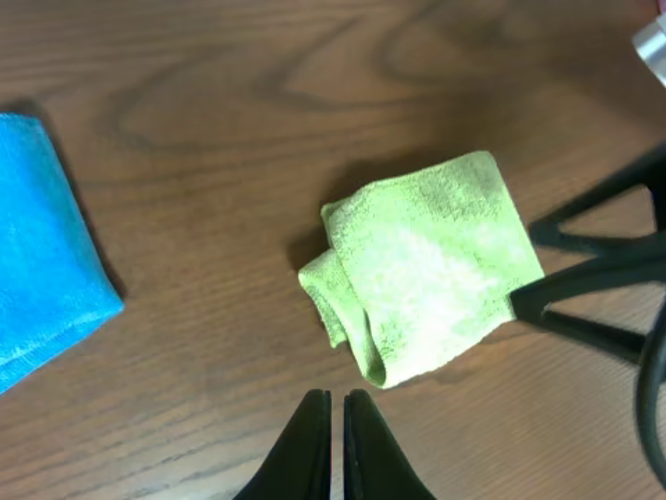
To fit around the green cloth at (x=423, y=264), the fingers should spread 15.8 centimetres.
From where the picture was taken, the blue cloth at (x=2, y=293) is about 23.8 centimetres away.
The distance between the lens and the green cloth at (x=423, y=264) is 29.8 centimetres.
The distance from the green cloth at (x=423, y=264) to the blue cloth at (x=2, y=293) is 24.4 centimetres.
